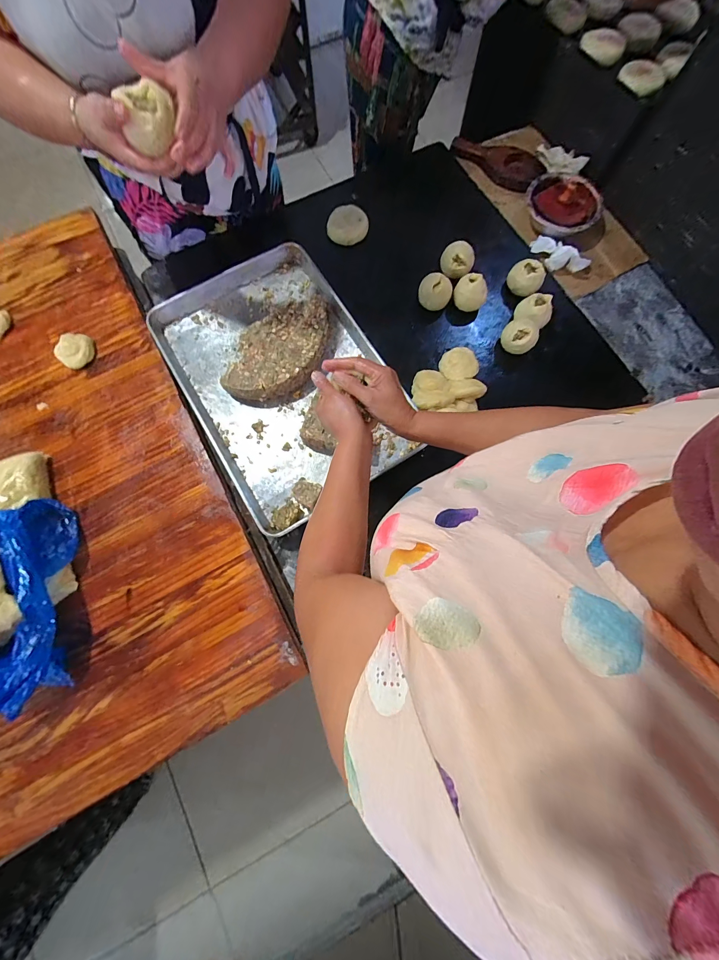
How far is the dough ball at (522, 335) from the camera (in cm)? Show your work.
Opposite edges: (500, 337), (539, 337)
True span ~ 8.9 cm
Span in the image = 539 - 500 = 39 px
Focal length ~ 320 px
Depth = focal length * true span / span in the image = 320 * 8.9 / 39 = 73.0 cm
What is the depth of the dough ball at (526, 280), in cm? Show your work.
Opposite edges: (506, 278), (545, 278)
True span ~ 9.5 cm
Span in the image = 545 - 506 = 39 px
Depth = focal length * true span / span in the image = 320 * 9.5 / 39 = 77.9 cm
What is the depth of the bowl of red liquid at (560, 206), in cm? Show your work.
Opposite edges: (527, 205), (603, 205)
True span ~ 20.0 cm
Span in the image = 603 - 527 = 76 px
Depth = focal length * true span / span in the image = 320 * 20.0 / 76 = 84.2 cm
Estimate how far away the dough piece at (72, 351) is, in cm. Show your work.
Opposite edges: (53, 351), (96, 351)
True span ~ 9.4 cm
Span in the image = 96 - 53 = 43 px
Depth = focal length * true span / span in the image = 320 * 9.4 / 43 = 70.0 cm
